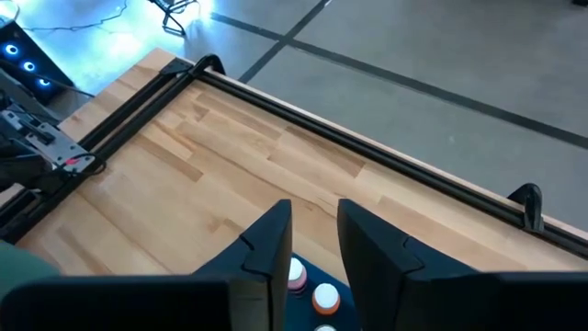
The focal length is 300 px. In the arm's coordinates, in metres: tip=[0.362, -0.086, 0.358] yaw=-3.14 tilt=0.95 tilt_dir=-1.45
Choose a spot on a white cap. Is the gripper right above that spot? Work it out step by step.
White cap: at (325, 294)
Going straight down, the gripper lands at: (343, 318)
Gap right in the picture: about -0.017 m
Gap up in the picture: about 0.018 m
Picture right, in the arm's axes = (cos(yaw), sin(yaw)) = (cos(-3.14), sin(-3.14)) = (-1.000, -0.002)
Picture up, in the arm's axes = (-sin(yaw), cos(yaw)) = (0.002, -1.000)
Move = gap right * picture right + gap up * picture up = -0.017 * (-1.000, -0.002) + 0.018 * (0.002, -1.000) = (0.017, -0.018) m
Goal = tip + move = (0.362, -0.086) + (0.017, -0.018) = (0.379, -0.104) m
Distance to move = sqrt(0.017^2 + (-0.018)^2) = 0.025 m
Lined up (within 0.02 m)? 0.025 >= 0.02, so no
